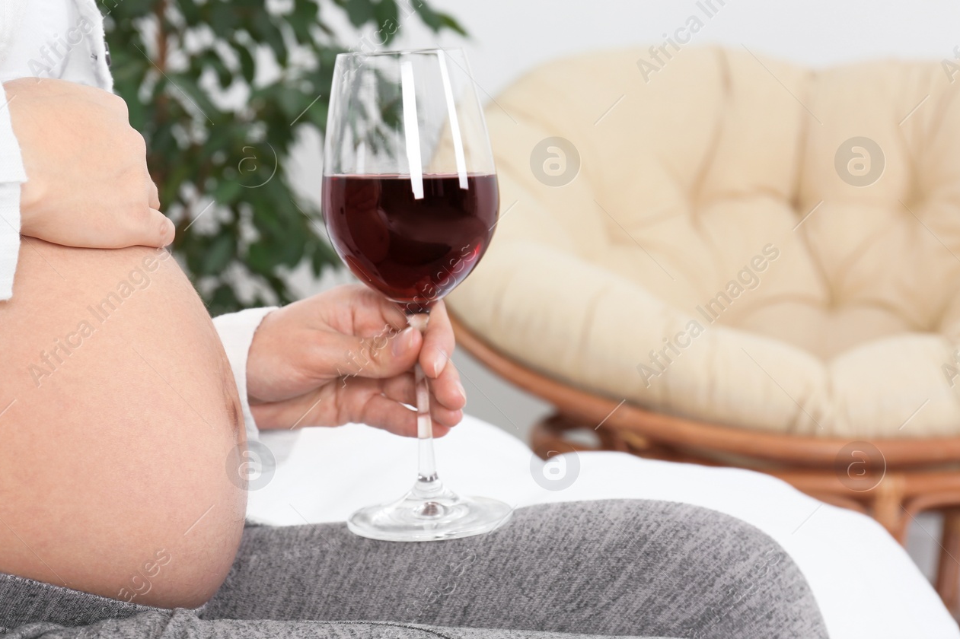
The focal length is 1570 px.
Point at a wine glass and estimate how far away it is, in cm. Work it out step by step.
Position in the image: (411, 231)
Opposite edges: (400, 52), (433, 538)
Apparent size = √((433 − 400)² + (538 − 52)²) = 487 px
Real size ≈ 21.3 cm
Distance = focal length × real size / apparent size = 1570 × 21.3 / 487 = 68.7 cm
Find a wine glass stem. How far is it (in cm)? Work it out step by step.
Position in the image: (423, 420)
Opposite edges: (417, 314), (428, 491)
Apparent size = √((428 − 417)² + (491 − 314)²) = 177 px
Real size ≈ 8.0 cm
Distance = focal length × real size / apparent size = 1570 × 8.0 / 177 = 71.0 cm
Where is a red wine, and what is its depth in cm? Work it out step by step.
Position in the image: (409, 231)
Opposite edges: (327, 225), (492, 236)
Apparent size = √((492 − 327)² + (236 − 225)²) = 165 px
Real size ≈ 7.2 cm
Distance = focal length × real size / apparent size = 1570 × 7.2 / 165 = 68.5 cm
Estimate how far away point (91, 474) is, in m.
0.657
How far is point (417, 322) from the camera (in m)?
0.747
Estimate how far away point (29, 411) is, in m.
0.647
